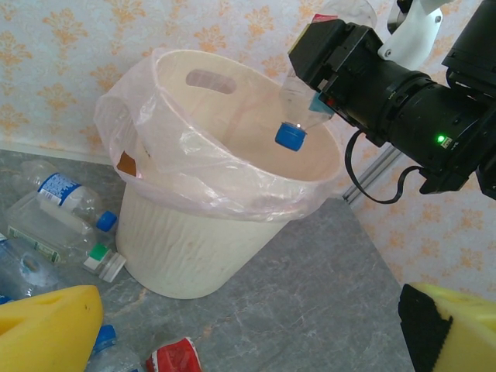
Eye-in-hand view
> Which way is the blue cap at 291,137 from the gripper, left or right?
That's right.
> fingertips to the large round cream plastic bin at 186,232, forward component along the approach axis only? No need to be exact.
23 centimetres from the fingertips.
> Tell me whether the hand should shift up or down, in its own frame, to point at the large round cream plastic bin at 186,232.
Move down.
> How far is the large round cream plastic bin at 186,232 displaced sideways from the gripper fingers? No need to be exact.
7 centimetres left, more or less.
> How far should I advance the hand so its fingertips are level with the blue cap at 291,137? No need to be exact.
25 centimetres in the pointing direction.
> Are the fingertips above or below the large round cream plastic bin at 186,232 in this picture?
The fingertips appear below the large round cream plastic bin at 186,232 in the picture.
